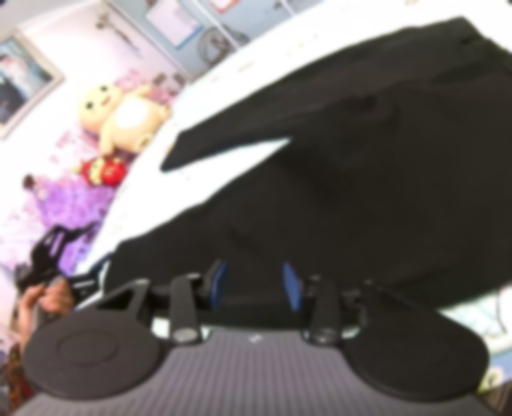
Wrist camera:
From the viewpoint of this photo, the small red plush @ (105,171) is 1.11 m away.
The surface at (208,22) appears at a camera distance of 1.78 m.
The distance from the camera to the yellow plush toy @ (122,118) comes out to 1.16 m.
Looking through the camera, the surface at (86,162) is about 1.13 m away.
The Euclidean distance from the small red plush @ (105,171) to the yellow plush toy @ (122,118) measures 0.33 m.
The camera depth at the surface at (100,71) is 1.40 m.
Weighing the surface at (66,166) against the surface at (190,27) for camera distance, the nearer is the surface at (66,166).
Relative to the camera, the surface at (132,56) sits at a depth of 1.70 m.
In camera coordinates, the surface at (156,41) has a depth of 1.92 m.
